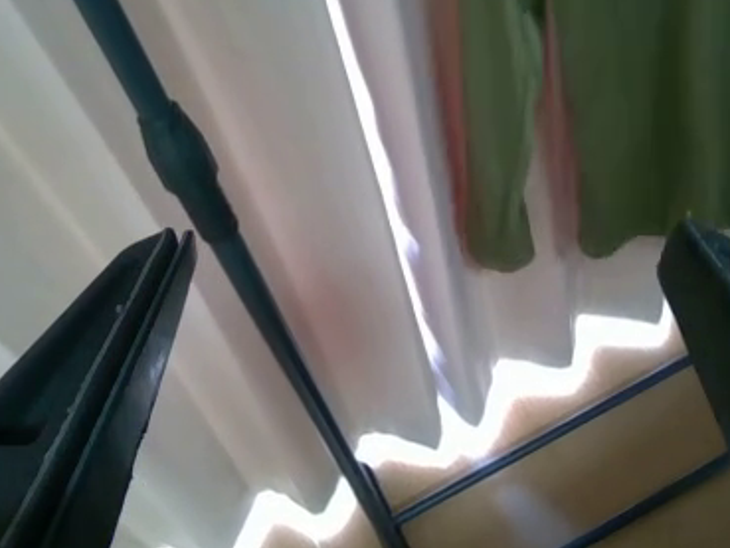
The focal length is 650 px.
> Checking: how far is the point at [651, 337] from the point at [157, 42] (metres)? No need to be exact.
Approx. 0.89 m
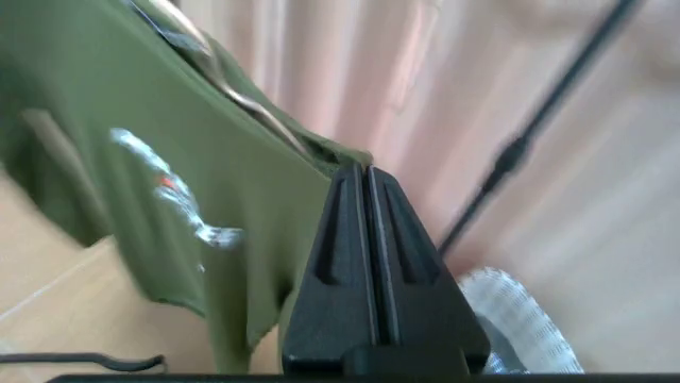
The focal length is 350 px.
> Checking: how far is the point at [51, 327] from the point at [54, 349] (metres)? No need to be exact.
Approx. 0.05 m
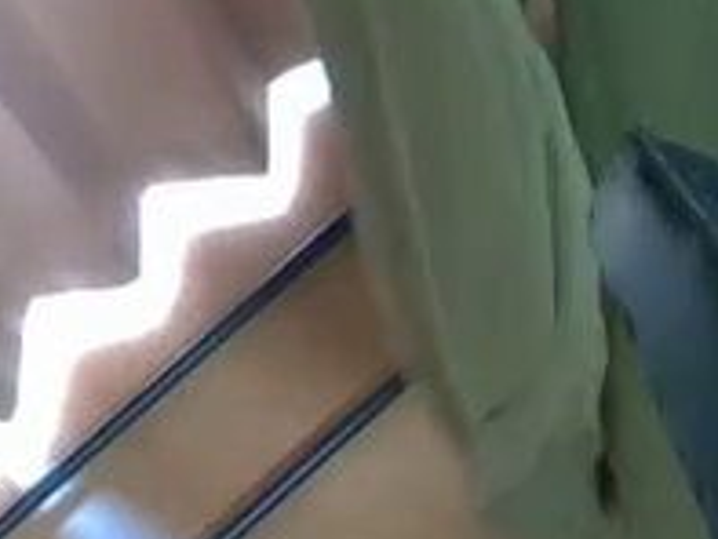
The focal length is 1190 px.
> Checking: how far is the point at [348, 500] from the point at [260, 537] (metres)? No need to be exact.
Approx. 0.08 m
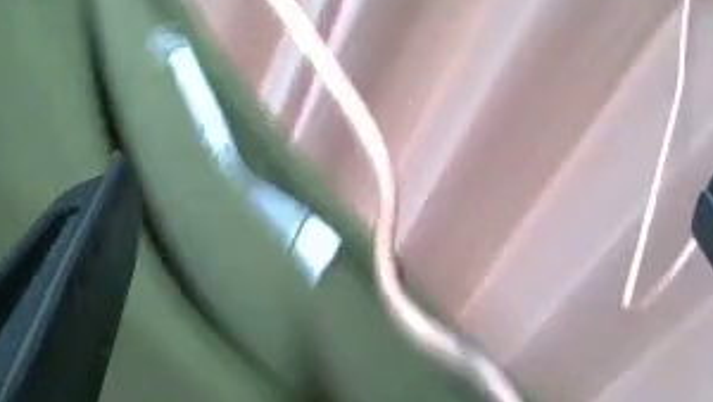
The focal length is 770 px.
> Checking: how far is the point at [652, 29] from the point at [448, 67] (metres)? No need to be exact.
Approx. 0.21 m
